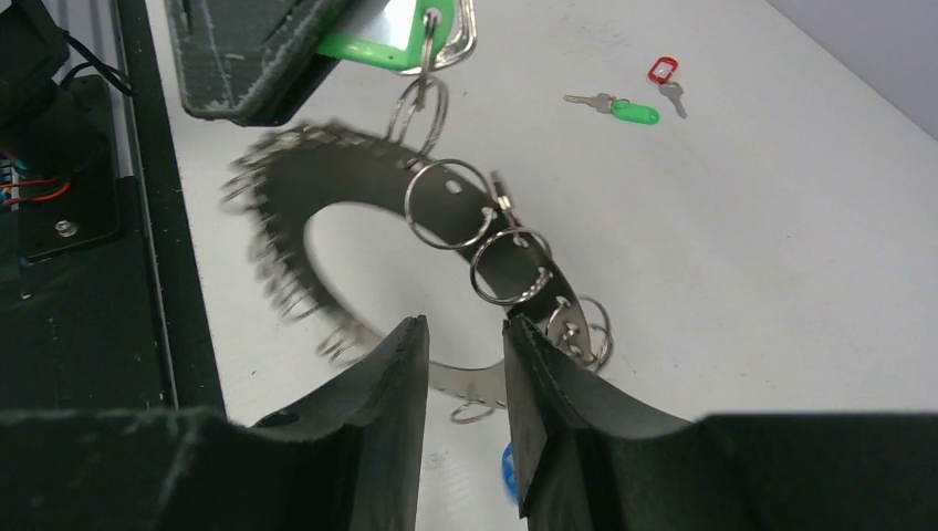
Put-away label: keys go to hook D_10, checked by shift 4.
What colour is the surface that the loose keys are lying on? The surface is white or light grey.
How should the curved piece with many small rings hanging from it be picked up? Grip it firmly by its flat band and lift slowly so the hanging rings don't snag on anything.
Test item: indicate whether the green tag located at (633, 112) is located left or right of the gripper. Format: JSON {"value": "right"}
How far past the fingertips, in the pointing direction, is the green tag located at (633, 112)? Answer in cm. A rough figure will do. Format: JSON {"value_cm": 34}
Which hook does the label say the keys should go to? Hook D_10
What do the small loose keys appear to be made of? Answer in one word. Metal
